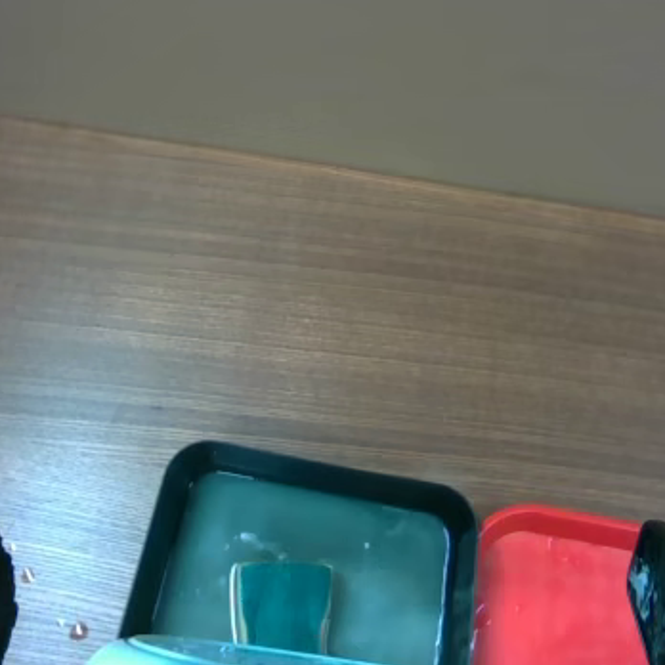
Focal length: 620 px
lateral/vertical alignment correction for the green sponge
(Unit: m) No need to be exact.
=> left 0.02 / down 0.21
Please estimate how far the green sponge lies ahead of the gripper tips along its pointing axis. (Unit: m) No need to be exact.
=> 0.18
